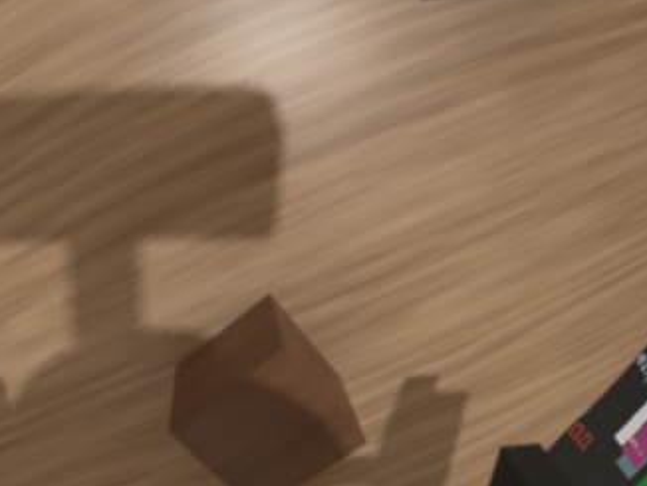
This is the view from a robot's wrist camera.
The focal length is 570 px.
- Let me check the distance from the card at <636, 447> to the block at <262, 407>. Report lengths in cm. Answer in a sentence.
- It comes to 14.7 centimeters.
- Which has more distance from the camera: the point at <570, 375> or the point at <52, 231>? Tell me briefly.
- Probably the point at <570, 375>.
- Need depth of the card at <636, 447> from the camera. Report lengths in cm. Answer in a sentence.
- Its depth is about 17.6 centimeters.
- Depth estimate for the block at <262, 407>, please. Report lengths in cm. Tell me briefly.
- About 11.1 centimeters from the camera.
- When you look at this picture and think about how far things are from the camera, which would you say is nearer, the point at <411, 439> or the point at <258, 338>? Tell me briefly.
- The point at <258, 338>.
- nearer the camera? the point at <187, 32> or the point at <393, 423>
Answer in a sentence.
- The point at <187, 32> is closer to the camera.
